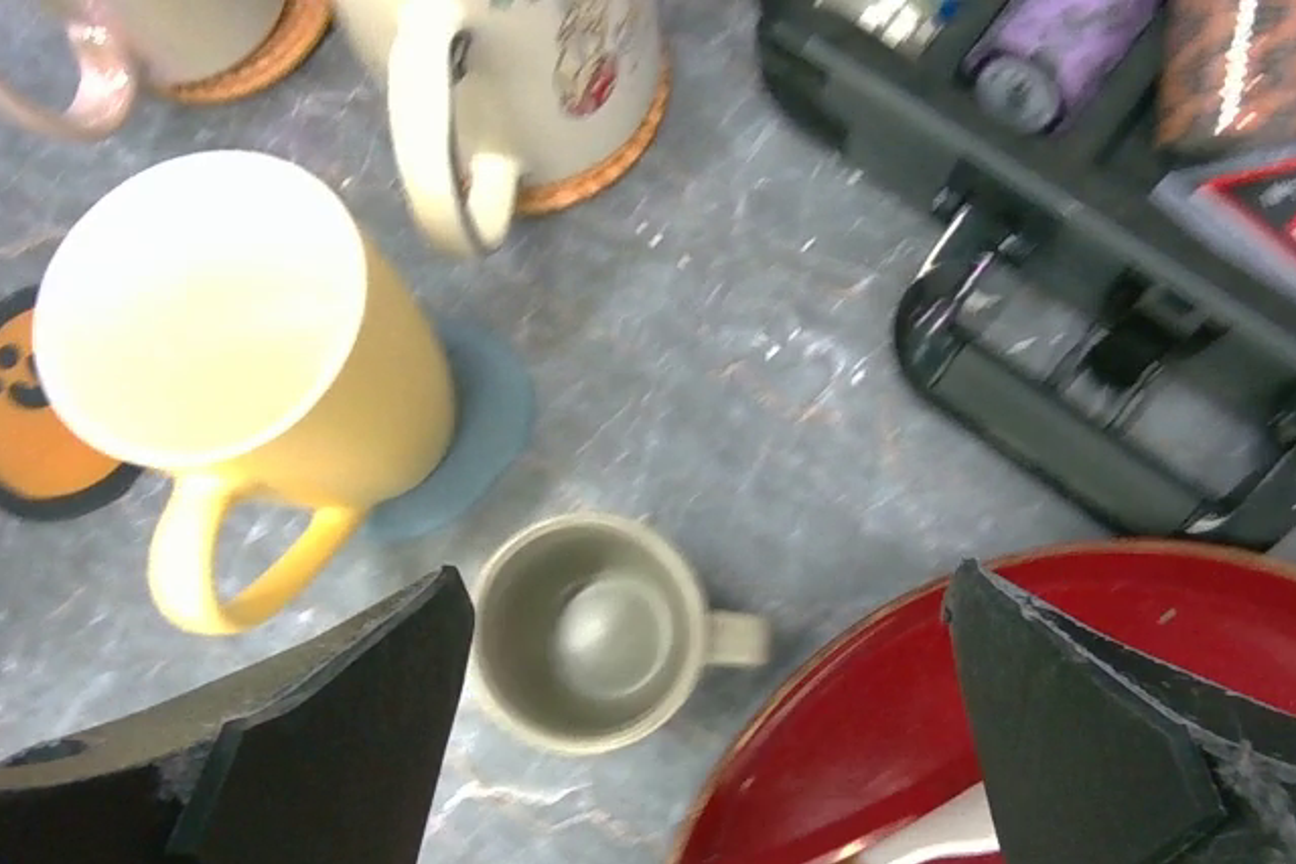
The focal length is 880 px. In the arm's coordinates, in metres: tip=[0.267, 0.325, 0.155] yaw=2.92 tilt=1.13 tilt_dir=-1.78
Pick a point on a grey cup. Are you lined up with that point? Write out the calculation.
Grey cup: at (591, 633)
Going straight down, the gripper lands at: (721, 635)
Error right in the picture ≈ -0.043 m
Error up in the picture ≈ 0.005 m
Picture right, in the arm's axes = (cos(yaw), sin(yaw)) = (cos(2.92), sin(2.92)) = (-0.976, 0.220)
Picture up, in the arm's axes = (-sin(yaw), cos(yaw)) = (-0.220, -0.976)
Move = error right × picture right + error up × picture up = -0.043 × (-0.976, 0.220) + 0.005 × (-0.220, -0.976) = (0.041, -0.014) m
Goal = tip + move = (0.267, 0.325) + (0.041, -0.014) = (0.308, 0.311) m
Distance to move = √(0.041² + (-0.014)²) = 0.043 m
Lined up (within 0.02 m)? 0.043 ≥ 0.02, so no
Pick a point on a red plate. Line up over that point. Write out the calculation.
Red plate: at (1282, 670)
Going straight down, the gripper lands at: (721, 635)
Error right in the picture ≈ 0.178 m
Error up in the picture ≈ -0.009 m
Picture right, in the arm's axes = (cos(yaw), sin(yaw)) = (cos(2.92), sin(2.92)) = (-0.976, 0.220)
Picture up, in the arm's axes = (-sin(yaw), cos(yaw)) = (-0.220, -0.976)
Move = error right × picture right + error up × picture up = 0.178 × (-0.976, 0.220) + (-0.009) × (-0.220, -0.976) = (-0.172, 0.048) m
Goal = tip + move = (0.267, 0.325) + (-0.172, 0.048) = (0.095, 0.373) m
Distance to move = √((-0.172)² + 0.048²) = 0.179 m
Lined up before moving (within 0.02 m)? 0.179 ≥ 0.02, so no
